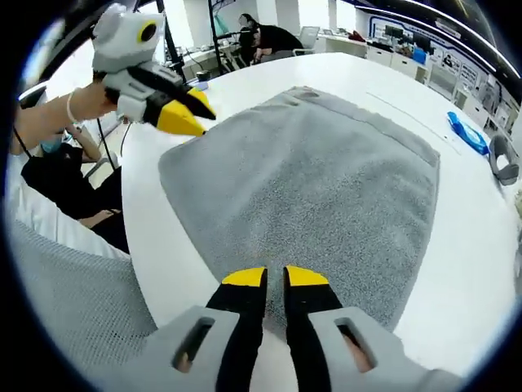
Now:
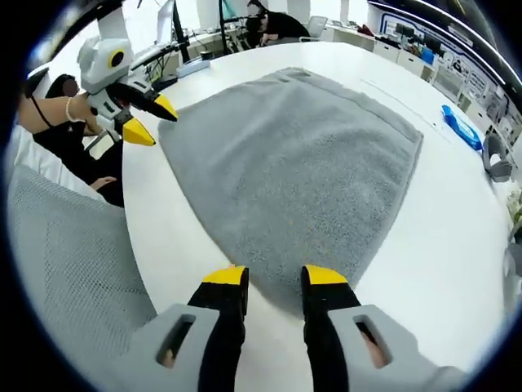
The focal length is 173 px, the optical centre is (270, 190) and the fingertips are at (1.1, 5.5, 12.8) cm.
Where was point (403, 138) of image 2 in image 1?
[423, 162]
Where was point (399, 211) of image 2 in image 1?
[426, 249]
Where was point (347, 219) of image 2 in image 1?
[380, 271]
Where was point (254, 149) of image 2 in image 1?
[269, 188]
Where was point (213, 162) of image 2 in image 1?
[223, 208]
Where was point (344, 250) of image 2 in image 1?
[379, 303]
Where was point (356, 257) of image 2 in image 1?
[391, 308]
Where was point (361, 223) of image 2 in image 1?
[394, 273]
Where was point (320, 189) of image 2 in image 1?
[353, 242]
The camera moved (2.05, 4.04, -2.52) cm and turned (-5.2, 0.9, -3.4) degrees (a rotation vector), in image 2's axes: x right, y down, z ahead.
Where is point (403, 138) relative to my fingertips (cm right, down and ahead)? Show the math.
Same point in image 1: (423, 162)
Lens distortion: too large to triangulate
Depth by eye ~ 21.5 cm
Right of the camera ~ 22.1 cm
Down from the camera ~ -8.7 cm
From the fingertips = (right, down, depth) - fingertips = (22.1, -8.7, 21.5) - (1.1, 5.5, 12.8) = (21.0, -14.2, 8.7) cm
Between the fingers? no
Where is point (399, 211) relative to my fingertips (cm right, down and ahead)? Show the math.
Same point in image 1: (426, 249)
Lens distortion: too large to triangulate
Depth by eye ~ 15.3 cm
Right of the camera ~ 14.4 cm
Down from the camera ~ 2.3 cm
From the fingertips = (right, down, depth) - fingertips = (14.4, 2.3, 15.3) - (1.1, 5.5, 12.8) = (13.3, -3.2, 2.5) cm
Between the fingers? no
